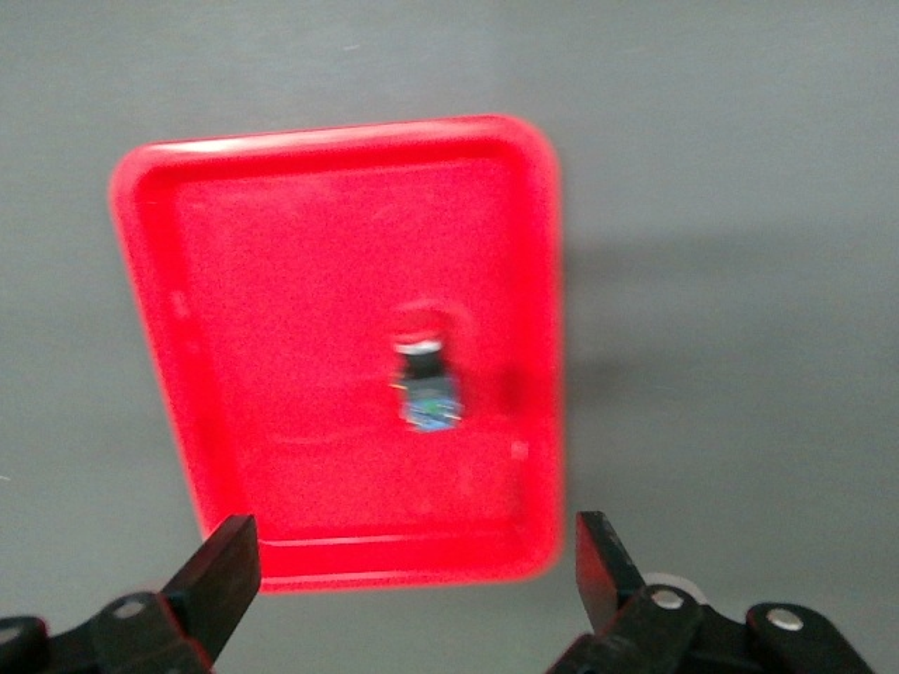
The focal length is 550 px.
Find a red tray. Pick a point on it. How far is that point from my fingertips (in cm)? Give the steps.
Where the fingertips would meet: pixel (419, 548), depth ≈ 16.4 cm
Red tray: pixel (253, 282), depth ≈ 36.5 cm
Ahead = object depth − fingertip depth = 36.5 − 16.4 = 20.1 cm
Right of the fingertips ≈ -12.4 cm
Down from the fingertips ≈ -10.3 cm
Straight-line distance = √(ahead² + right² + down²) = √(20.1² + (-12.4)² + (-10.3)²) = 25.8 cm
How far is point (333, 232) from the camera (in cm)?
35.3
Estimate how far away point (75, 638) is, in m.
0.104
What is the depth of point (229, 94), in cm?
32.6
